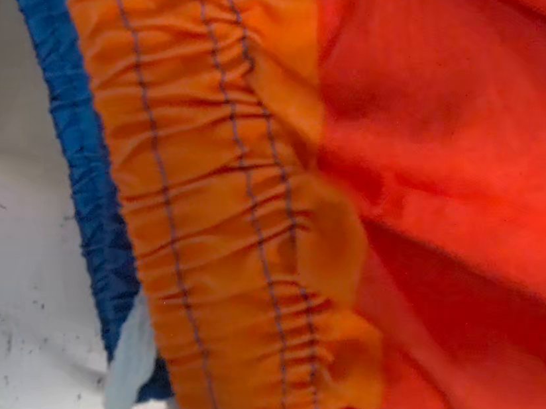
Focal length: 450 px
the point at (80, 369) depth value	0.12 meters
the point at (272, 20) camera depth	0.09 meters
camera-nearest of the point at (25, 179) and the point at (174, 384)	The point at (174, 384)
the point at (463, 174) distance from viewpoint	0.09 meters
